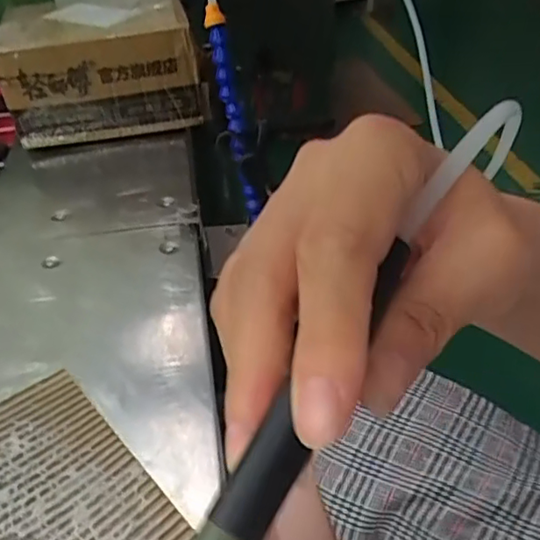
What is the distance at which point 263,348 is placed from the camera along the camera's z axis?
5.86 inches

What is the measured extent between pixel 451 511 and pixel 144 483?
0.214 metres

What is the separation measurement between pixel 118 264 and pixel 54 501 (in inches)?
10.72

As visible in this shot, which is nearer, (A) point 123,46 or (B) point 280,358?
(B) point 280,358

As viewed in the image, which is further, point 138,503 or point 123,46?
point 123,46

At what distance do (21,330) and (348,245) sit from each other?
0.500 meters

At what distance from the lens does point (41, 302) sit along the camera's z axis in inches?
23.21

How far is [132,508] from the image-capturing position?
39.9 centimetres

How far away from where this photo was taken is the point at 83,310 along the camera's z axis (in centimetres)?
58.2

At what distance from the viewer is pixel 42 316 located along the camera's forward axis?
0.577 metres

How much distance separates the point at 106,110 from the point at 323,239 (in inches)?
28.99

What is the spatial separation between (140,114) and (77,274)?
297mm

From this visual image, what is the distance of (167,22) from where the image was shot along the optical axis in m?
0.811

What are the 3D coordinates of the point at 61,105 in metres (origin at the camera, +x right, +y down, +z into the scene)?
(-0.273, -0.215, 0.784)

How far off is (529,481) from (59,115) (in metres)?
0.690

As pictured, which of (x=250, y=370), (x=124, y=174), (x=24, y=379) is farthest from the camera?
(x=124, y=174)

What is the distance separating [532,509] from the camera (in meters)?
0.417

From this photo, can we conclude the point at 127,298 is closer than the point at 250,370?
No

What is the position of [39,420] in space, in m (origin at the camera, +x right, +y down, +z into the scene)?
(-0.177, 0.115, 0.460)

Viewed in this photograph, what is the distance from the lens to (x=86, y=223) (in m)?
0.679

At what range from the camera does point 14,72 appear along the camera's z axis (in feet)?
2.455

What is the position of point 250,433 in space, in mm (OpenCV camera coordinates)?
(-5, 39, 145)

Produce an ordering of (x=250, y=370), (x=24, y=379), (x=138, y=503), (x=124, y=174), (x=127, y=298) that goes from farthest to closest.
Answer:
(x=124, y=174) > (x=127, y=298) > (x=24, y=379) > (x=138, y=503) > (x=250, y=370)
